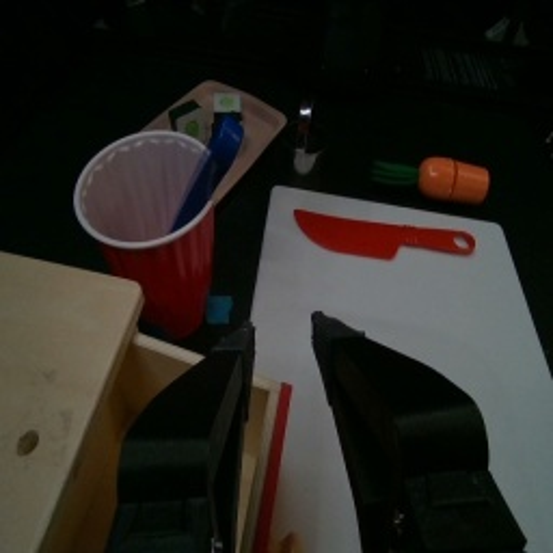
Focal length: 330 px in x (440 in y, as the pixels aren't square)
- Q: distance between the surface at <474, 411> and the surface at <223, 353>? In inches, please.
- 2.8 inches
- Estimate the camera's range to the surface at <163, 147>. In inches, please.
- 9.8 inches
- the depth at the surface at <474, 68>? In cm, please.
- 53.2 centimeters
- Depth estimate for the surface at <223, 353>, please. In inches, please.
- 4.4 inches
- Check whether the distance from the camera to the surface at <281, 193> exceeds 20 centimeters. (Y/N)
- Y
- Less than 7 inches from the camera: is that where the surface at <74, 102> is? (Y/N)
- N
